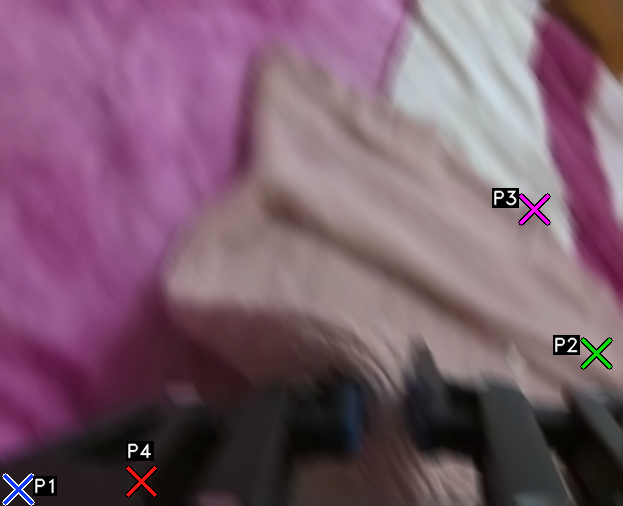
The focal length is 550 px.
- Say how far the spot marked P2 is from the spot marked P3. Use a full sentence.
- The real-world distance between the spot marked P2 and the spot marked P3 is approximately 173 millimetres.
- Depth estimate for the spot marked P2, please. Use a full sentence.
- The distance from the camera to the spot marked P2 is 442 millimetres.
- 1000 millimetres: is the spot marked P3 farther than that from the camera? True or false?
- false
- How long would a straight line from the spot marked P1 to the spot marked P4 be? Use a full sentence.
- The spot marked P1 and the spot marked P4 are 18 millimetres apart.
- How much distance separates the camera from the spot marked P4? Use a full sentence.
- The estimated depth of the spot marked P4 from the camera is 68 millimetres.
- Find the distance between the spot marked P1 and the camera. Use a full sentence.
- The estimated depth of the spot marked P1 from the camera is 63 millimetres.
